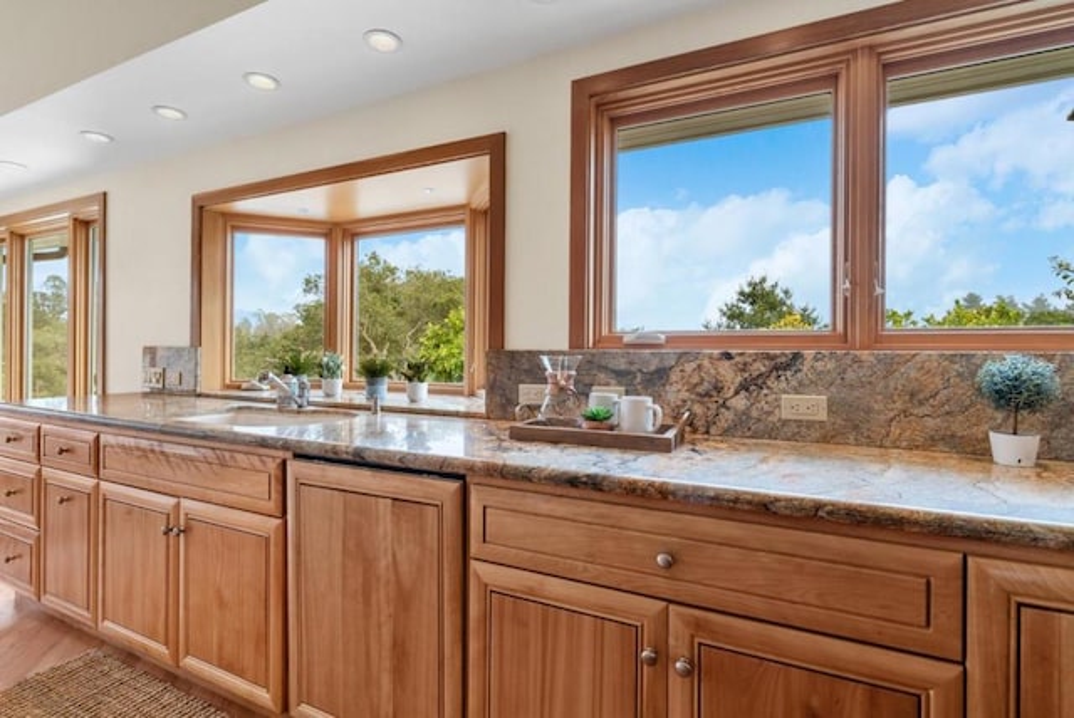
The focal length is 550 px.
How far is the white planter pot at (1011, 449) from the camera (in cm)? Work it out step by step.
Endpoints: (989, 446), (1039, 451)
Real size ≈ 11.1 cm
Size in pixels = √((1039 − 989)² + (451 − 446)²) = 50 px
Distance = focal length × real size / size in pixels = 550 × 11.1 / 50 = 122.1 cm
